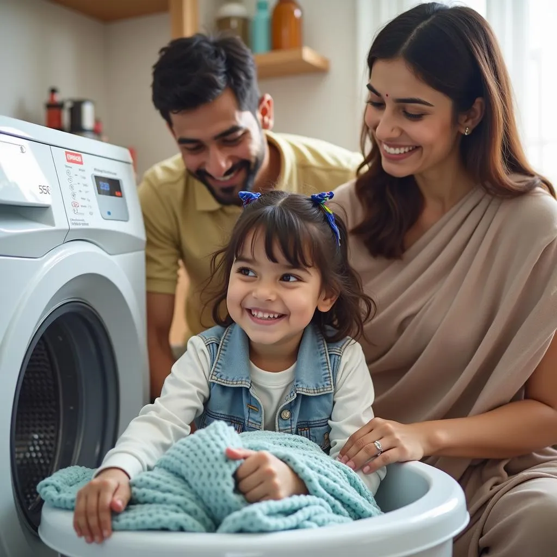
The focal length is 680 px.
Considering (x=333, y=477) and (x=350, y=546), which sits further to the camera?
(x=333, y=477)

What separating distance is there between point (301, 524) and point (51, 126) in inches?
77.7

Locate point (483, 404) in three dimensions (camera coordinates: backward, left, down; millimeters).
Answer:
(-1190, -359, 220)

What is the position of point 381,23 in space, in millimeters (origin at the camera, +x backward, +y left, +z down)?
(-2316, -350, -868)

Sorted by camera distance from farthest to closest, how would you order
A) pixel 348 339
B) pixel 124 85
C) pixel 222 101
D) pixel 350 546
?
pixel 124 85
pixel 222 101
pixel 348 339
pixel 350 546

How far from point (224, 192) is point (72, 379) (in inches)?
22.9

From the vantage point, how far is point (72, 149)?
3.85 ft

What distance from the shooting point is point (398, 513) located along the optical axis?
77 cm

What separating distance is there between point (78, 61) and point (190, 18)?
1.76ft

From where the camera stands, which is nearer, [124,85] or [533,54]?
[533,54]

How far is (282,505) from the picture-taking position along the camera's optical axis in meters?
0.76

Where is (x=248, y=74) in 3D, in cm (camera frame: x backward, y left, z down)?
(-161, 7, -48)

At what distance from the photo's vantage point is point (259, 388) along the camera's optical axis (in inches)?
43.4

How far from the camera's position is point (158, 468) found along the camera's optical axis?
845 mm

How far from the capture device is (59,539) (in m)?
0.78

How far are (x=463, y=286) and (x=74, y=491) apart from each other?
76cm

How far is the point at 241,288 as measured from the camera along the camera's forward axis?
1.04 meters

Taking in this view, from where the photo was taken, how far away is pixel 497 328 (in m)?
1.19

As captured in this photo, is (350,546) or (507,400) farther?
(507,400)

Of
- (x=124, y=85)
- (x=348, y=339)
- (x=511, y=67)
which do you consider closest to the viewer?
(x=348, y=339)

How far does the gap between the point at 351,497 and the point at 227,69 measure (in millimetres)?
1064

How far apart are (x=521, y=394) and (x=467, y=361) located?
109mm

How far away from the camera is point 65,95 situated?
257cm
